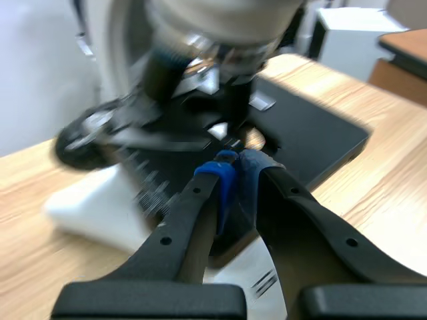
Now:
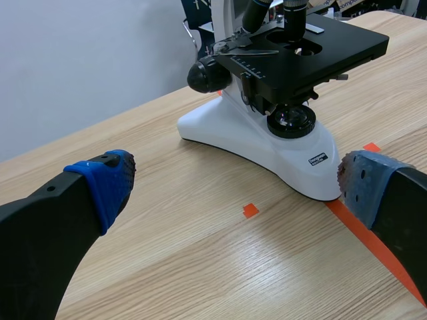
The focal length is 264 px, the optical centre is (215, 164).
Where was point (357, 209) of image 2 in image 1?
on the gripper
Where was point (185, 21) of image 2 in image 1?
[82, 35]
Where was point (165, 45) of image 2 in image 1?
[55, 61]
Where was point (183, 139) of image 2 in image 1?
[58, 226]
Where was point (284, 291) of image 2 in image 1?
out of view
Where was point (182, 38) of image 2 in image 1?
[78, 55]
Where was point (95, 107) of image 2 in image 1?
out of view
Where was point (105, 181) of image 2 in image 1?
on the gripper
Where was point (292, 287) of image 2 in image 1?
out of view
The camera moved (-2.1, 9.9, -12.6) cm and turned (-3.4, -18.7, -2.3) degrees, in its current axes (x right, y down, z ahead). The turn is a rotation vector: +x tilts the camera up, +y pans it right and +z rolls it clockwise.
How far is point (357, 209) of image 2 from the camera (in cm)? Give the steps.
Match in image 1: it moves with the camera, so can't triangulate
Estimated depth ≈ 10.1 cm
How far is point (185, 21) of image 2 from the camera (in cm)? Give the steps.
Match in image 1: (82, 35)
Lens distortion: small
With the camera's turn undone = (82, 35) rotated by (3.4, 18.7, 2.3) degrees = (180, 25)
Shift in x = 180 − 185 = -5 px, too small to triangulate
Estimated depth ≈ 147.9 cm
